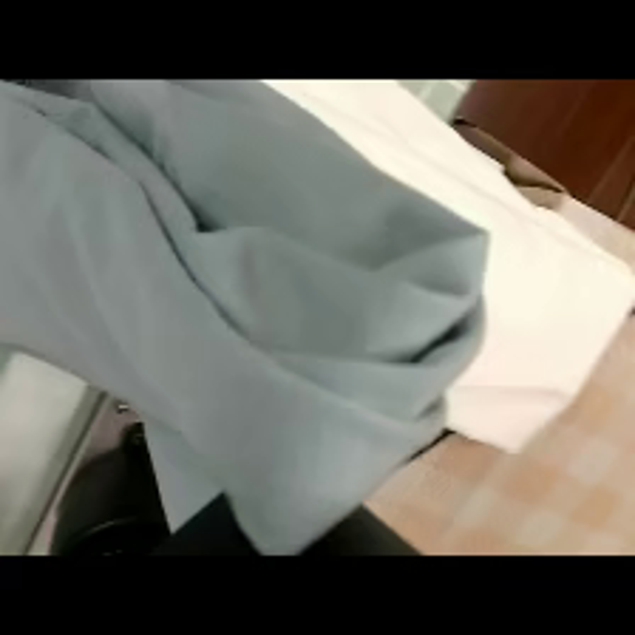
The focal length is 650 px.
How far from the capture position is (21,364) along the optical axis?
1.263 feet

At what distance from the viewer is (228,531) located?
0.466 feet

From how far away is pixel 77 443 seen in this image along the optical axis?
41.3 centimetres

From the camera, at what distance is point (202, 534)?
14.0 centimetres

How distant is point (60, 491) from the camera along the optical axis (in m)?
0.423

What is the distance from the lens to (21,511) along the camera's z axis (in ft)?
1.382

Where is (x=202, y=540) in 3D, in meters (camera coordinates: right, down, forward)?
(-0.015, 0.040, 0.137)

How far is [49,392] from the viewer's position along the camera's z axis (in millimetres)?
396

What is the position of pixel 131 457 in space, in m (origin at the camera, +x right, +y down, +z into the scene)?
(-0.093, 0.068, 0.422)

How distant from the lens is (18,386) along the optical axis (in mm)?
390

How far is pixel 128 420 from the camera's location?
0.414 meters

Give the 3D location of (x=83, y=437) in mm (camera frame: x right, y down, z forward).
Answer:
(-122, 54, 412)
